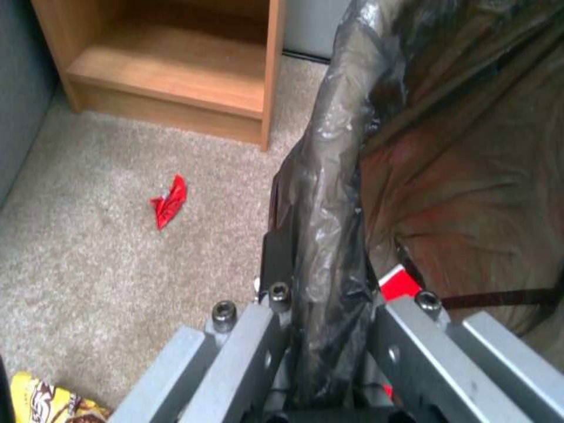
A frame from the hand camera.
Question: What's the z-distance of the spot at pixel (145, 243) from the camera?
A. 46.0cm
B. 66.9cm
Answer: A. 46.0cm

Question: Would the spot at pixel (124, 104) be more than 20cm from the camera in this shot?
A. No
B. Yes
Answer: B. Yes

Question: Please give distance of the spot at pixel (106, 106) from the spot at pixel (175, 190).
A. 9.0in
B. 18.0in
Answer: A. 9.0in

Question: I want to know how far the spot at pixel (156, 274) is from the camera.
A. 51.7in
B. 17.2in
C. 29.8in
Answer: B. 17.2in

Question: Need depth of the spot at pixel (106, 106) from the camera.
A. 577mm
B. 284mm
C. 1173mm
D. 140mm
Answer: A. 577mm

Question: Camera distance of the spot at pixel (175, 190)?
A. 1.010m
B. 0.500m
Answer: B. 0.500m

